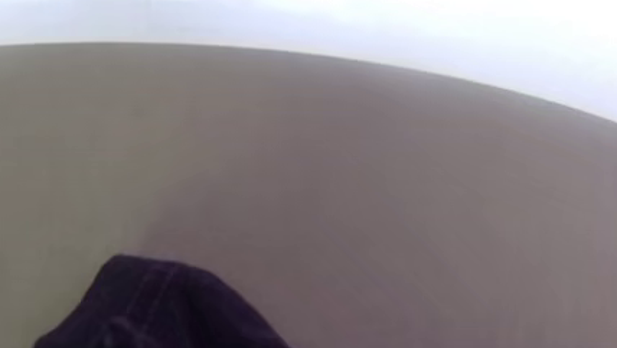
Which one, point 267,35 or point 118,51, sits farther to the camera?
point 267,35

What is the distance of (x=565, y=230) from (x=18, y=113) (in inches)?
10.82

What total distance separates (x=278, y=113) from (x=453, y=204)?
0.089m

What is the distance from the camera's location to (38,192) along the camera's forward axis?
17.5 centimetres

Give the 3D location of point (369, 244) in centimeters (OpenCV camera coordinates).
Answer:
(2.6, 2.8, 20.3)

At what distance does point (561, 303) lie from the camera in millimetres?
221

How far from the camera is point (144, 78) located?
0.694 ft

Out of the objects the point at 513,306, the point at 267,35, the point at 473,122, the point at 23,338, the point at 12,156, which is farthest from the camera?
the point at 267,35

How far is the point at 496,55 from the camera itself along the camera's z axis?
1.883ft

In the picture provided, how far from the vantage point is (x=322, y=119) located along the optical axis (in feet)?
0.739

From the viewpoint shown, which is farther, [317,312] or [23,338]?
[317,312]

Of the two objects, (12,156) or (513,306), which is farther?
(513,306)

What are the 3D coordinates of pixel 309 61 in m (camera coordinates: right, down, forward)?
(0.002, -0.054, 0.240)

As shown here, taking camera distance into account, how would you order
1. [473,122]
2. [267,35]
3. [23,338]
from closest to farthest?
[23,338] < [473,122] < [267,35]

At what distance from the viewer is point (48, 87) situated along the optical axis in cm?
19.8

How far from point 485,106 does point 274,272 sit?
0.154 metres

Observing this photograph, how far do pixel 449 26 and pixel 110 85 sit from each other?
1.415 ft

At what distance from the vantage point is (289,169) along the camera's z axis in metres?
0.209

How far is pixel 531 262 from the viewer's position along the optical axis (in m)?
0.225

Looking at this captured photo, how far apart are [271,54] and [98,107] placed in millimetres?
86

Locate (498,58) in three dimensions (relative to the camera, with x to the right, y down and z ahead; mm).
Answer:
(243, -145, 579)

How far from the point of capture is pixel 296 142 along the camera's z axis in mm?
216

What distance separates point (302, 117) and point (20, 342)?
0.492 ft
